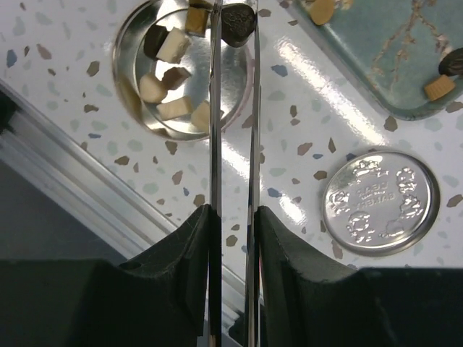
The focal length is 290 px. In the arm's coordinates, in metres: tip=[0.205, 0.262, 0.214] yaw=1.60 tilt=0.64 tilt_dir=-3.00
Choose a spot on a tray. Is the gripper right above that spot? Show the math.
Tray: pixel (393, 43)
Where the gripper would land: (250, 153)
Gap right in the image ≈ 0.149 m
Gap up in the image ≈ 0.120 m
Image right, in the arm's axes = (cos(yaw), sin(yaw)) = (cos(1.60), sin(1.60)) = (-0.029, 1.000)
Image up, in the arm's axes = (-sin(yaw), cos(yaw)) = (-1.000, -0.029)
Move = gap right × image right + gap up × image up = 0.149 × (-0.029, 1.000) + 0.120 × (-1.000, -0.029) = (-0.124, 0.146) m
Goal = tip + move = (0.205, 0.262) + (-0.124, 0.146) = (0.081, 0.408) m
Distance to move = √((-0.124)² + 0.146²) = 0.192 m
Lined up (within 0.02 m)? 0.192 ≥ 0.02, so no
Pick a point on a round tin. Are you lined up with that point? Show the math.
Round tin: pixel (381, 200)
Where the gripper would land: (250, 153)
Gap right in the image ≈ 0.162 m
Gap up in the image ≈ -0.057 m
Image right, in the arm's axes = (cos(yaw), sin(yaw)) = (cos(1.60), sin(1.60)) = (-0.029, 1.000)
Image up, in the arm's axes = (-sin(yaw), cos(yaw)) = (-1.000, -0.029)
Move = gap right × image right + gap up × image up = 0.162 × (-0.029, 1.000) + (-0.057) × (-1.000, -0.029) = (0.052, 0.164) m
Goal = tip + move = (0.205, 0.262) + (0.052, 0.164) = (0.257, 0.426) m
Distance to move = √(0.052² + 0.164²) = 0.172 m
Lined up (within 0.02 m)? 0.172 ≥ 0.02, so no
